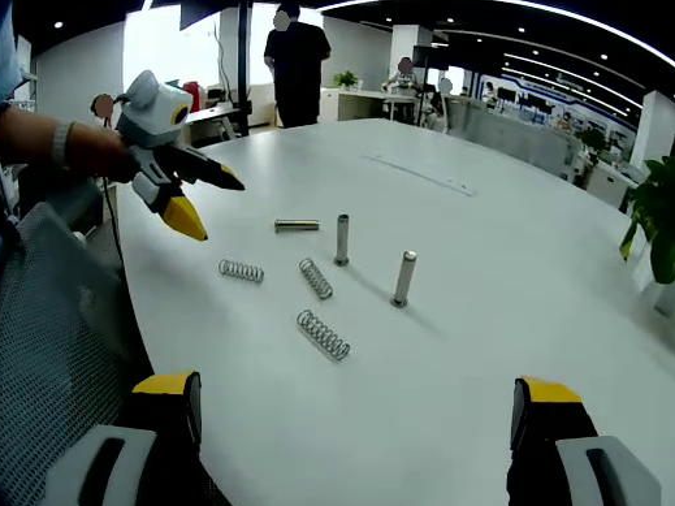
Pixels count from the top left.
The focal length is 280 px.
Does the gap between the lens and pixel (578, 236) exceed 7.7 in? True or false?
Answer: true
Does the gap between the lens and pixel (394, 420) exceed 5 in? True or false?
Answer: true
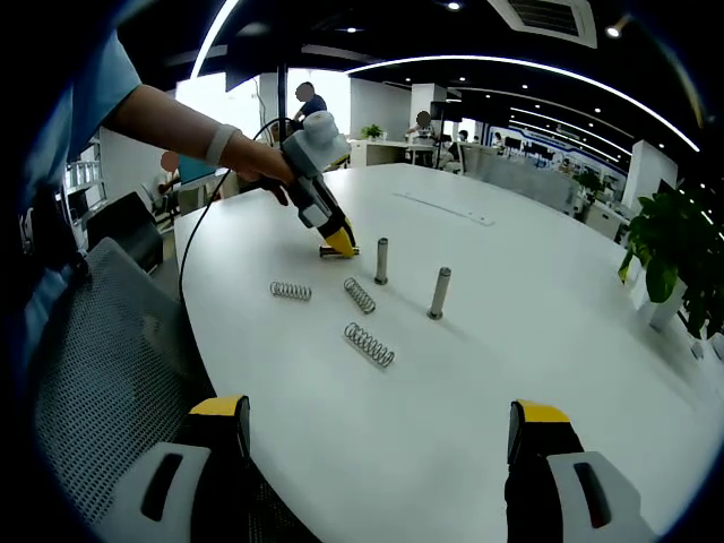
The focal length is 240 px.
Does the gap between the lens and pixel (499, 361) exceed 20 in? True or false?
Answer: false
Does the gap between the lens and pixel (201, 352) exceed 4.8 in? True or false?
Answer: true
